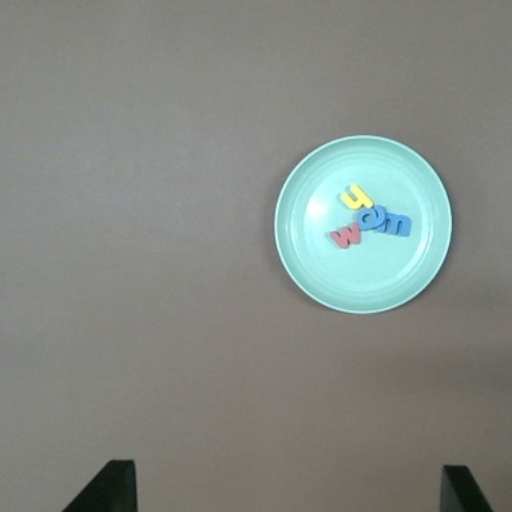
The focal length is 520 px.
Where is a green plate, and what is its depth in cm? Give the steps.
Location: (373, 276)
Opposite edges: (274, 225), (451, 225)
Apparent span = 451 - 274 = 177 px
Real span ≈ 20.0 cm
Distance = focal length * real span / apparent span = 520 * 20.0 / 177 = 58.8 cm
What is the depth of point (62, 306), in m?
0.634
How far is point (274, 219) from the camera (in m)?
0.588
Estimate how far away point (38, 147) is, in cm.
61.2
